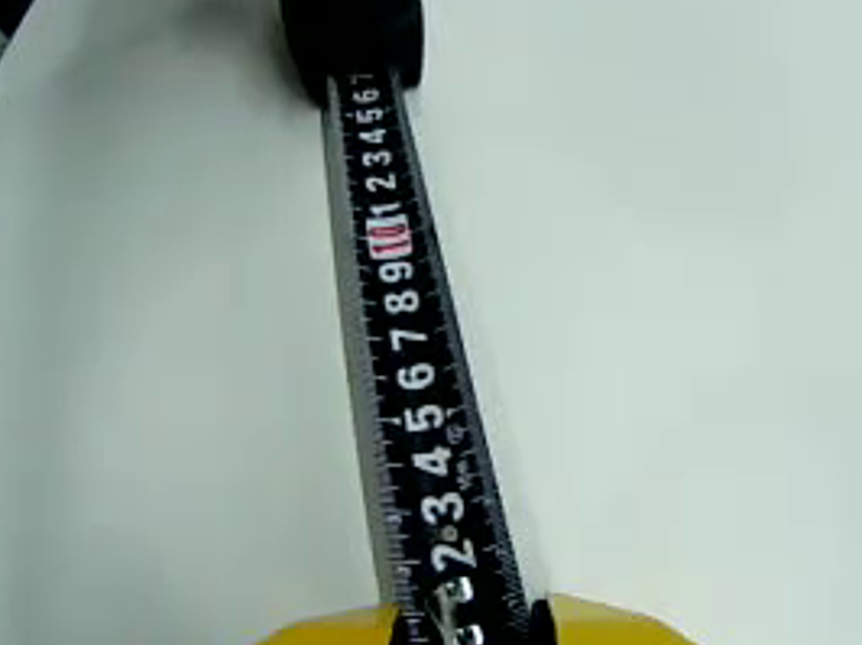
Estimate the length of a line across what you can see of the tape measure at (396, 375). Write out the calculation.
Actual span ≈ 2.5 cm
Edges: (355, 386), (466, 359)
Apparent span = √((466 - 355)² + (386 - 359)²) = 114 px
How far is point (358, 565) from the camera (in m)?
0.133
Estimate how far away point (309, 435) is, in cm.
15.2
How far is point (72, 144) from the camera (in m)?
0.226
